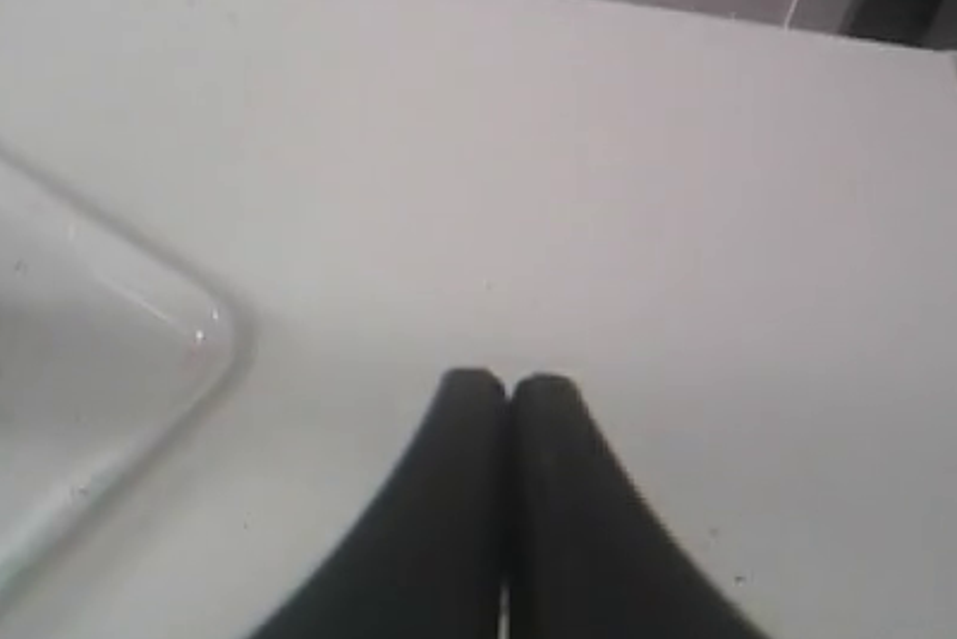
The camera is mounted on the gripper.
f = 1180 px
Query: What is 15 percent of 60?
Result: 9
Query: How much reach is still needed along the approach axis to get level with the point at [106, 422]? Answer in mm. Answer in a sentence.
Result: The point at [106, 422] is 287mm ahead.
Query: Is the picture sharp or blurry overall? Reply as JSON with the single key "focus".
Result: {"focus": "blurry"}
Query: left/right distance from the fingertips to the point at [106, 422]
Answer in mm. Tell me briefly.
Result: About 149mm to the left.
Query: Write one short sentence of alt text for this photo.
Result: A dark two-fingered gripper points over a pale, lightly speckled surface.
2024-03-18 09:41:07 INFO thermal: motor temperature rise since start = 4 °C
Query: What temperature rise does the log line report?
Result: 4 °C
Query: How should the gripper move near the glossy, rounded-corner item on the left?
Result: Slowly, without scraping its surface.
